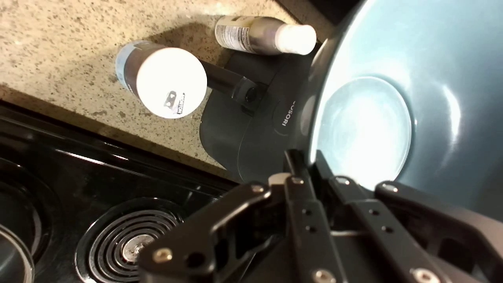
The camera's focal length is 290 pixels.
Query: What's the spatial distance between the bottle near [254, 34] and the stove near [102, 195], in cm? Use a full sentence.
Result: The distance separating the bottle near [254, 34] and the stove near [102, 195] is roughly 32.2 cm.
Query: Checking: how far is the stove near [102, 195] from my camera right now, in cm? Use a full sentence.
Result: The stove near [102, 195] lies at roughly 43.0 cm from the camera.
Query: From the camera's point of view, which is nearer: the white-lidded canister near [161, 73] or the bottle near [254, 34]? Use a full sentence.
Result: Of the white-lidded canister near [161, 73] and the bottle near [254, 34], nearest the camera position is the white-lidded canister.
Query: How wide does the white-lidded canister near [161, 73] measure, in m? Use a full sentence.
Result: Edge to edge, the white-lidded canister near [161, 73] spans 0.078 m.
